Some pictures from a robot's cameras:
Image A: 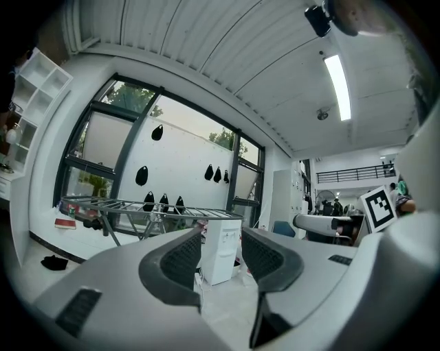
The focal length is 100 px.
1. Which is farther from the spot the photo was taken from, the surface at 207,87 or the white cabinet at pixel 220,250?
The surface at 207,87
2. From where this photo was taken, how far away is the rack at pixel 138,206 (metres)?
Around 1.08m
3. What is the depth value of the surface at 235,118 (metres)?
Around 1.86m
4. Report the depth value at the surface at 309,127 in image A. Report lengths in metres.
Around 1.79m
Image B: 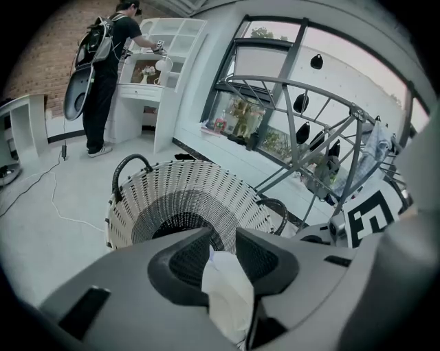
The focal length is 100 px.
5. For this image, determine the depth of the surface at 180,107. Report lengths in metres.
Around 1.31m
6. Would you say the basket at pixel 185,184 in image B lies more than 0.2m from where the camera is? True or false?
True
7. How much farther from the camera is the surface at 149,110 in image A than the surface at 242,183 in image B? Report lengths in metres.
0.74m
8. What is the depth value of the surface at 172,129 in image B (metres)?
Around 1.37m
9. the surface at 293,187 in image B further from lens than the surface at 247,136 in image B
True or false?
False
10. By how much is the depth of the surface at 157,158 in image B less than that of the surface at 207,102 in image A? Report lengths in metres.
0.51m
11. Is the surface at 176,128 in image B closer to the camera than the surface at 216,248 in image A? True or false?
False
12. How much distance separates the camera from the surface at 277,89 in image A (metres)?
Around 1.28m
